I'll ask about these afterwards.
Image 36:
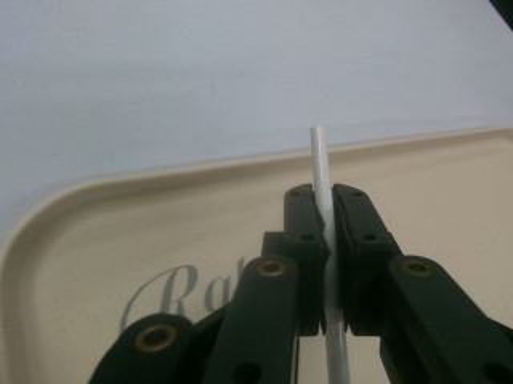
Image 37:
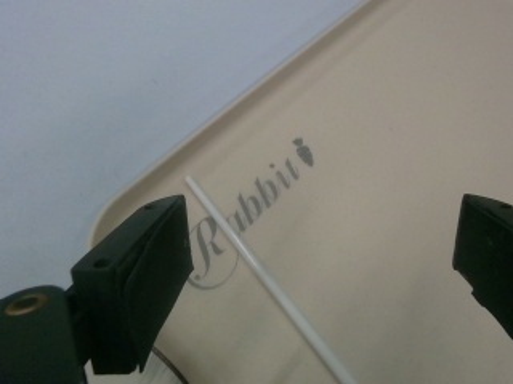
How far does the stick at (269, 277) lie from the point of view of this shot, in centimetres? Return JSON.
{"value_cm": 17.3}
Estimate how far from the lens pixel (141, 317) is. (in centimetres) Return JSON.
{"value_cm": 7.2}
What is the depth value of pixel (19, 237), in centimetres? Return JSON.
{"value_cm": 18.1}
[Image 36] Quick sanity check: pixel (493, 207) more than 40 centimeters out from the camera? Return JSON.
{"value": false}
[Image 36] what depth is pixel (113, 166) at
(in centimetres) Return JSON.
{"value_cm": 14.7}
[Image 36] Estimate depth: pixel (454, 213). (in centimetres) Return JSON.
{"value_cm": 21.2}
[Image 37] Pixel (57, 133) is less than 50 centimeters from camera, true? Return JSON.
{"value": true}
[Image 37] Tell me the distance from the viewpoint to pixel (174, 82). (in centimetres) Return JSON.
{"value_cm": 22.4}
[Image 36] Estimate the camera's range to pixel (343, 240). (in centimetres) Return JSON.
{"value_cm": 8.0}
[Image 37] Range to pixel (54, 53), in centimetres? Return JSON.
{"value_cm": 22.9}
